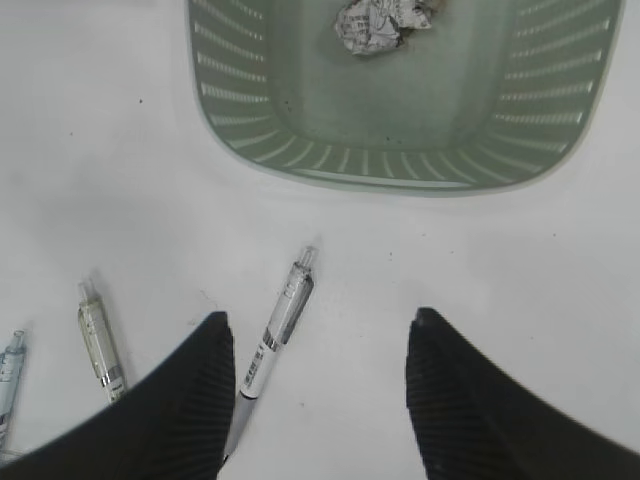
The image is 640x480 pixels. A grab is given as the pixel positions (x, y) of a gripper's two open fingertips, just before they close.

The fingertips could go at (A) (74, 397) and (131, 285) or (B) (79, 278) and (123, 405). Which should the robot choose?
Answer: B

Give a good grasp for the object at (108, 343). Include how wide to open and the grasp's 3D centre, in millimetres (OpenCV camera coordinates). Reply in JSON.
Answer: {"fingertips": [[75, 348], [130, 336]], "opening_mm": 35, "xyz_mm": [-133, 74, 299]}

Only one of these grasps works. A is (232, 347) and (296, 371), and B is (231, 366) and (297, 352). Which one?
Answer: A

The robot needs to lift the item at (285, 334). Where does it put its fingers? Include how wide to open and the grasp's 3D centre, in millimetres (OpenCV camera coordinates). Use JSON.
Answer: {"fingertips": [[239, 345], [293, 369]], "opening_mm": 35, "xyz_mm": [-33, 81, 292]}

